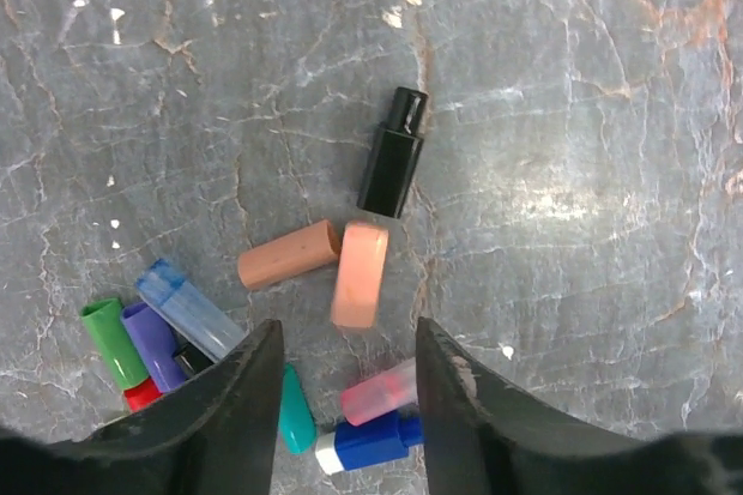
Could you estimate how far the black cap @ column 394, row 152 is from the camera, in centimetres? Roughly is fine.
Estimated at 14 cm.

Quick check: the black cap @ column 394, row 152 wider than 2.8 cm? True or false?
False

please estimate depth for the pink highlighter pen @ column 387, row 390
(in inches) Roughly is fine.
7 in from the camera.

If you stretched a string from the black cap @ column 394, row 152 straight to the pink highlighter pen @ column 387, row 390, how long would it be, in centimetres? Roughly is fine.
8 cm or so.

